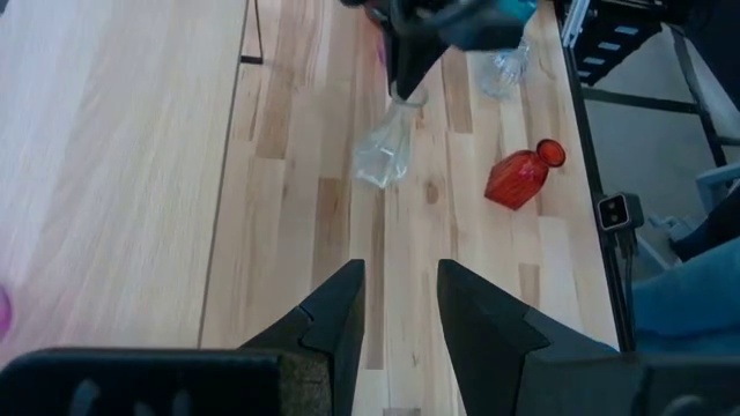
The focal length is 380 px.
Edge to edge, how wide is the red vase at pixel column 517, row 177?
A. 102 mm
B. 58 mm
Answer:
B
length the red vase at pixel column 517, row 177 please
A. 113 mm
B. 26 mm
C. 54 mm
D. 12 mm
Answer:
A
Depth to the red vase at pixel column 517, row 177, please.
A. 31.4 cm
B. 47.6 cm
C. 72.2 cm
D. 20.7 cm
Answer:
B
